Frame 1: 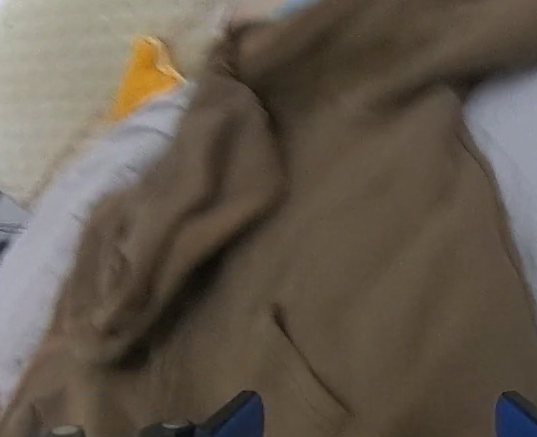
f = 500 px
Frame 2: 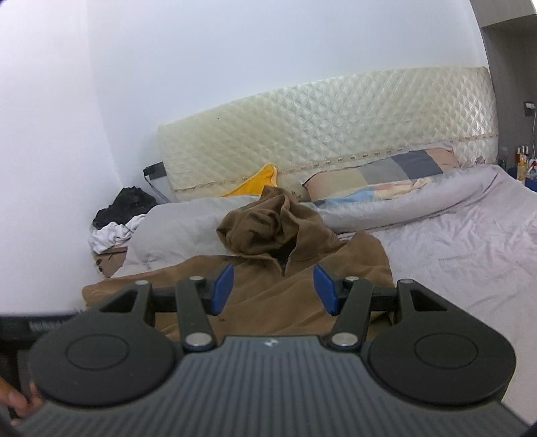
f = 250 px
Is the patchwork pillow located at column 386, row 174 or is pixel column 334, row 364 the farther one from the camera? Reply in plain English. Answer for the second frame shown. In terms of distance to the camera, between the patchwork pillow located at column 386, row 174 and pixel column 334, row 364 the larger belongs to the patchwork pillow located at column 386, row 174.
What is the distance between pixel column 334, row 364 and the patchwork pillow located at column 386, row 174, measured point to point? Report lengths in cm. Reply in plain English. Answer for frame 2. Pixel column 334, row 364 and the patchwork pillow located at column 386, row 174 are 97 centimeters apart.
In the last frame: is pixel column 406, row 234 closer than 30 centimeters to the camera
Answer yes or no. No
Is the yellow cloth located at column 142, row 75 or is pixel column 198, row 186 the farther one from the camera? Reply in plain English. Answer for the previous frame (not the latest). Ranking the yellow cloth located at column 142, row 75 and pixel column 198, row 186 by depth, the farther comes out as the yellow cloth located at column 142, row 75.
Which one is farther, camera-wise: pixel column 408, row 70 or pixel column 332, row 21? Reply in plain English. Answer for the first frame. From the camera's viewpoint, the farther of pixel column 408, row 70 and pixel column 332, row 21 is pixel column 332, row 21.
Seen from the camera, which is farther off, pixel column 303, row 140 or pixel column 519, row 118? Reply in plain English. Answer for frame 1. Between pixel column 303, row 140 and pixel column 519, row 118, the more distant from the lens is pixel column 303, row 140.
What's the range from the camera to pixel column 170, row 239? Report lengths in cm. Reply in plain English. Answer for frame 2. Pixel column 170, row 239 lies at roughly 90 centimeters from the camera.
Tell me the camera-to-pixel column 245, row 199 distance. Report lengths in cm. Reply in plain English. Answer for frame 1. Relative to the camera, pixel column 245, row 199 sits at a depth of 46 centimeters.
